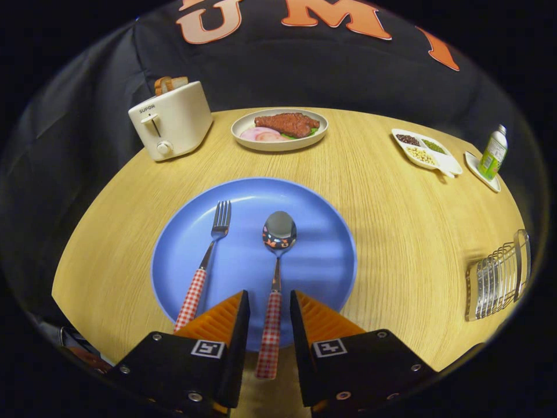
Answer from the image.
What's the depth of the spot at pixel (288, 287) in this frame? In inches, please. 6.8
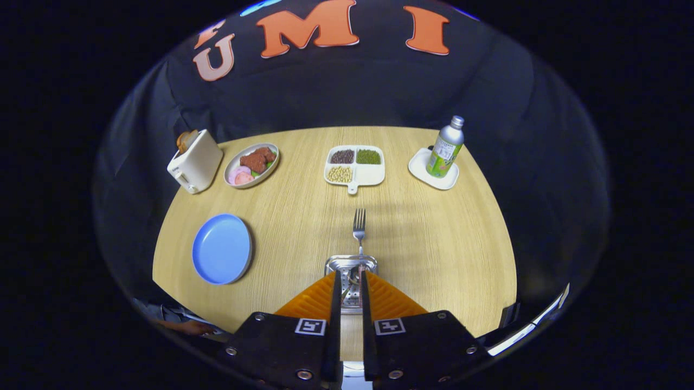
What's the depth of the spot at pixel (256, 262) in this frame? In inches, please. 13.4
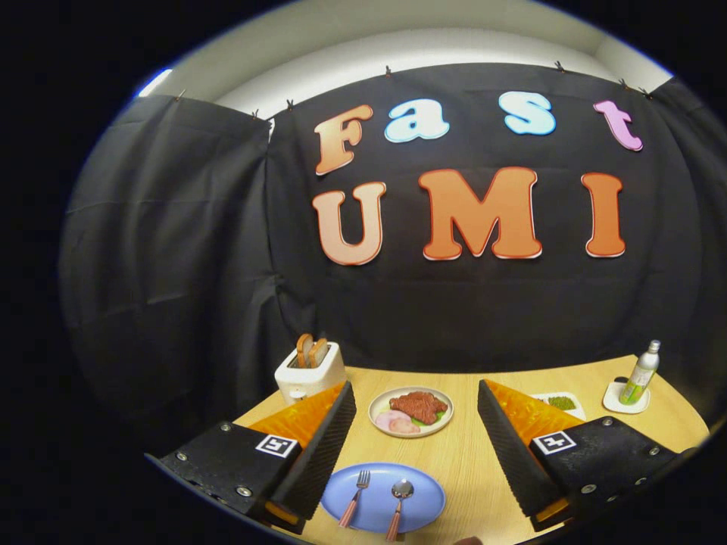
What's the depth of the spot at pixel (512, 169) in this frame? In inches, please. 22.3
